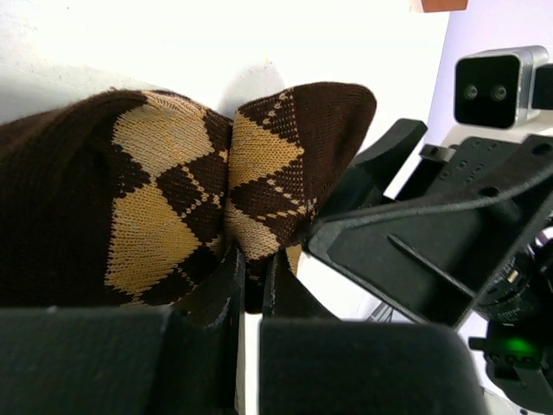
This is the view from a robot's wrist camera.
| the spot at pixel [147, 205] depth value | 0.115 metres |
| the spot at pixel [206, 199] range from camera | 0.133 metres |
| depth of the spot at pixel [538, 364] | 0.218 metres |
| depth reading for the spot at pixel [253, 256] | 0.126 metres |
